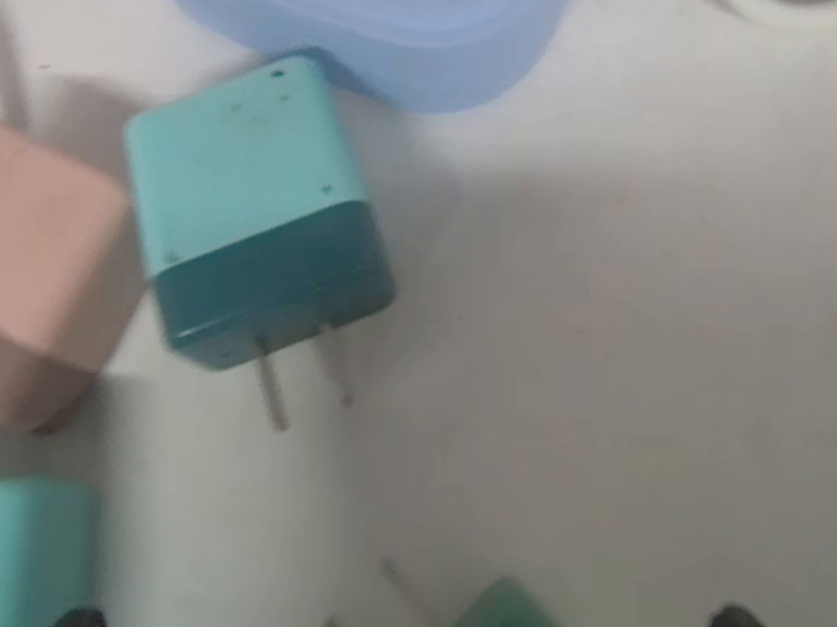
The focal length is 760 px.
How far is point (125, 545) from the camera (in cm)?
14.5
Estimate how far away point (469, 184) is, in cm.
16.0
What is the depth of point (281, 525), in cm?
14.3
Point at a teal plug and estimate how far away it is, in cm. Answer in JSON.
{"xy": [264, 254], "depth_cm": 13.2}
